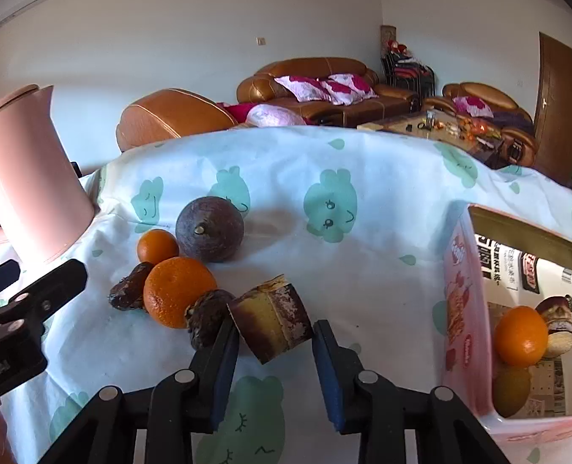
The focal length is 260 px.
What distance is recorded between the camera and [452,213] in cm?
18.0

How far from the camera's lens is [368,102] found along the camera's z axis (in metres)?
2.336

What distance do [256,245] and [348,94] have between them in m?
2.569

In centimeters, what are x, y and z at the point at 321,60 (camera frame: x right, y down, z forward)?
(43.0, -201.6, 252.3)

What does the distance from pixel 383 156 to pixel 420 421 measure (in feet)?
0.621

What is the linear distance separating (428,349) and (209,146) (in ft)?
0.822

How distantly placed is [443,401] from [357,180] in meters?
0.172

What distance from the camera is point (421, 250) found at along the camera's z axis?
18.9cm

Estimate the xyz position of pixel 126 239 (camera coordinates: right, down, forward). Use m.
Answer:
(-0.163, 0.004, 0.231)

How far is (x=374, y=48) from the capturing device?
3.170m

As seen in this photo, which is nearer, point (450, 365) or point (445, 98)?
point (450, 365)

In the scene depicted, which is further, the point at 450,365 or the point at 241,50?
the point at 241,50

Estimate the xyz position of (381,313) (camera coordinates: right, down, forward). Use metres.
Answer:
(0.060, 0.049, 0.148)

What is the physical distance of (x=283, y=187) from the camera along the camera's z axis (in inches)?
8.59

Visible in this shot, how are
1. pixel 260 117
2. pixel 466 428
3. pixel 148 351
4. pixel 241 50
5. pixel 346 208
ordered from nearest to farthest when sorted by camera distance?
1. pixel 466 428
2. pixel 148 351
3. pixel 346 208
4. pixel 260 117
5. pixel 241 50

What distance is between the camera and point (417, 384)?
0.359 ft

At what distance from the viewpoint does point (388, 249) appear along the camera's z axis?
0.628 feet

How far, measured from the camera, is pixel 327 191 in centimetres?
20.8

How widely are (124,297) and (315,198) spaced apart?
163mm

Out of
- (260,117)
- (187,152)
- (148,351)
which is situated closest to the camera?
(148,351)

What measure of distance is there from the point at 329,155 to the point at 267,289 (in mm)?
138

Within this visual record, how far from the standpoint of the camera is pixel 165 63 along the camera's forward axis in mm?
1717

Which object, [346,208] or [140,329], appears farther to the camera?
[346,208]
